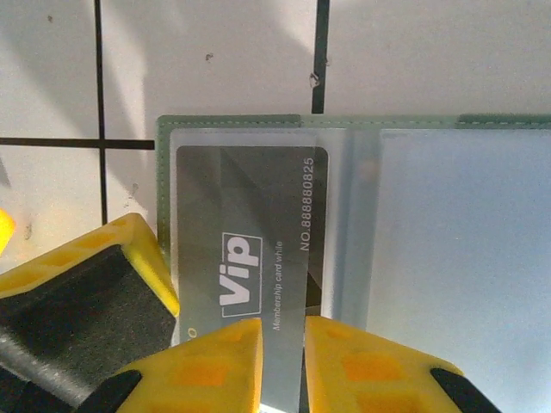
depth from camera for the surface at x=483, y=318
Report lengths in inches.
About 3.5in.
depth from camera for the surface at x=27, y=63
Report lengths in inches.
About 6.5in.
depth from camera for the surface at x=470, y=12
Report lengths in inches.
About 3.3in.
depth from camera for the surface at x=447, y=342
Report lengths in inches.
About 3.7in.
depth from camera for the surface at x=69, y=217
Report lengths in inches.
About 6.5in.
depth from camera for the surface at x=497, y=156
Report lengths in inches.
About 3.3in.
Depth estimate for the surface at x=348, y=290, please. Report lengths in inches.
The surface at x=348, y=290 sits about 4.0in away.
